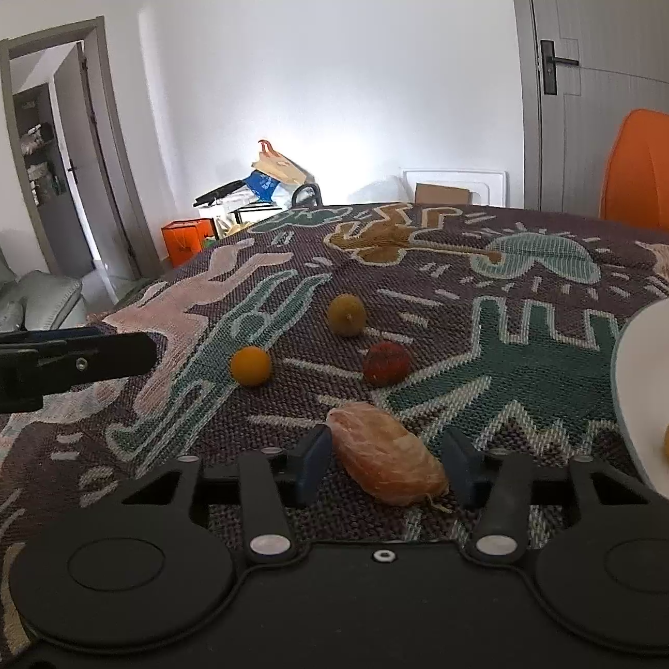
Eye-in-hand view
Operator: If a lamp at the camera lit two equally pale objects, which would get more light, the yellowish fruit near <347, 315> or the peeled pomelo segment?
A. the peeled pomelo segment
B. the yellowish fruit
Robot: A.
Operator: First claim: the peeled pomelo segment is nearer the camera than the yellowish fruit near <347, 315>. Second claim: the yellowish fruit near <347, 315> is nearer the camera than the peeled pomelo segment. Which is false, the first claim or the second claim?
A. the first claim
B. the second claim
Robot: B.
